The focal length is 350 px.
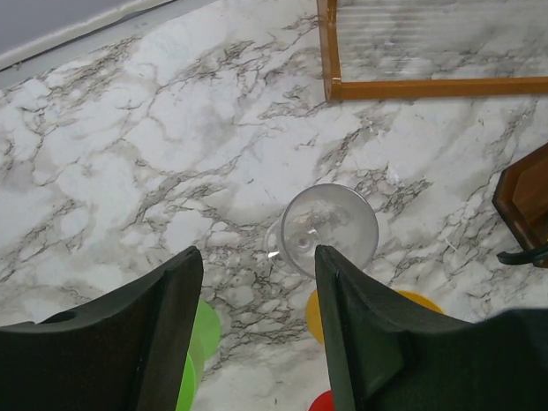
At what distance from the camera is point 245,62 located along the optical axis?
16.78 inches

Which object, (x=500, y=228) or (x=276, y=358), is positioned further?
(x=500, y=228)

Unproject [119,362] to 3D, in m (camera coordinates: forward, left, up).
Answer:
(0.070, 0.032, -0.032)

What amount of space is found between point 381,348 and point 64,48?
0.505 m

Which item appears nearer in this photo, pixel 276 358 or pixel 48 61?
pixel 276 358

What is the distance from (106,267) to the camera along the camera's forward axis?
38.1 centimetres

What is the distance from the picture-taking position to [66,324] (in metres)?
0.068

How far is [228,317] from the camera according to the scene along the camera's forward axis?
378 mm

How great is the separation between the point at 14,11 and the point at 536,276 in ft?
2.171

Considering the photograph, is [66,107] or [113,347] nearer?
[113,347]

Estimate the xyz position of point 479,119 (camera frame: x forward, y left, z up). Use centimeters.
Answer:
(42.4, -25.4, 10.6)

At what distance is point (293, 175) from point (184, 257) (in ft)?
0.953

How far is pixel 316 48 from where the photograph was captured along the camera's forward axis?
1.419ft

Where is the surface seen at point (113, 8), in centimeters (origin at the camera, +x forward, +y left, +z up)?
(43.0, 20.0, 24.5)

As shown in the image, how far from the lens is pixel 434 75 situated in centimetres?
43.2

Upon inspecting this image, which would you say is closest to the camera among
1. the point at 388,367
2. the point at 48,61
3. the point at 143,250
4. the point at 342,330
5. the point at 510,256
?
the point at 388,367

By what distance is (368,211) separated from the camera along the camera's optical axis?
7.41 inches

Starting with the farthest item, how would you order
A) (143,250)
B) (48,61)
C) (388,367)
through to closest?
(48,61) → (143,250) → (388,367)

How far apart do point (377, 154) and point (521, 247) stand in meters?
0.201

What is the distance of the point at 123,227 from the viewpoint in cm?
38.9

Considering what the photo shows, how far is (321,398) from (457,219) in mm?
255

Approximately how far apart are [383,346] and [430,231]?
0.376 metres

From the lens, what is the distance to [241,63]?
426mm
